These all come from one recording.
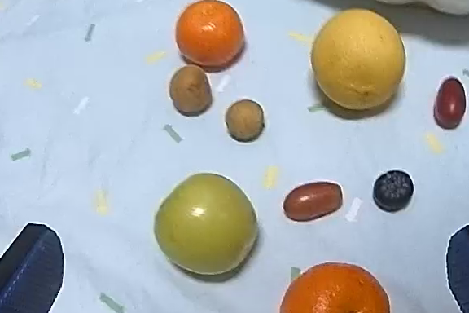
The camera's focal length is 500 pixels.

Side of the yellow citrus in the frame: right.
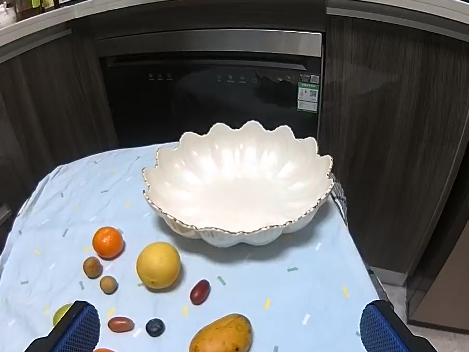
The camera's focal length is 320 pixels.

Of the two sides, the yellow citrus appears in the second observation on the left.
